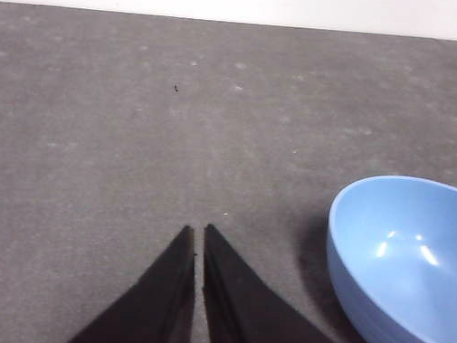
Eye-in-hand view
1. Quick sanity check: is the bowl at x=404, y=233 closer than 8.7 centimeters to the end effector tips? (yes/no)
no
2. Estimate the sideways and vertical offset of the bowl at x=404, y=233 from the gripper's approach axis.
right 13.9 centimeters and down 8.8 centimeters
